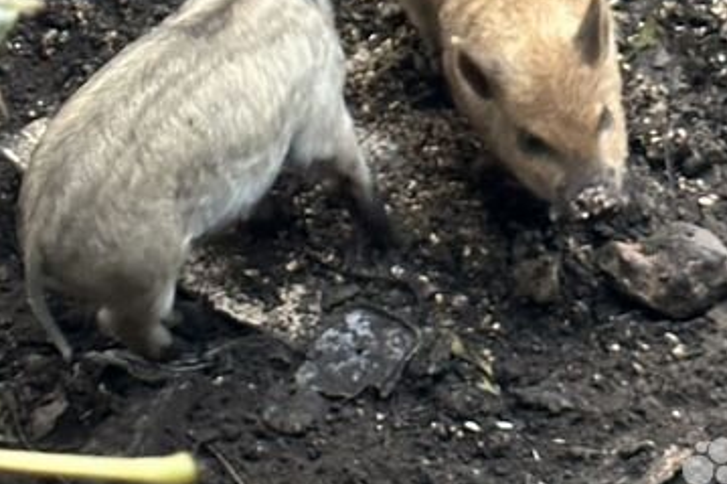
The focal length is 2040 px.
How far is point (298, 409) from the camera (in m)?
3.716
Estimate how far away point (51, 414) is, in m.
3.766
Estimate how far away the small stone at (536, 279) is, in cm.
386.7
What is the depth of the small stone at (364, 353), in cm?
381.2
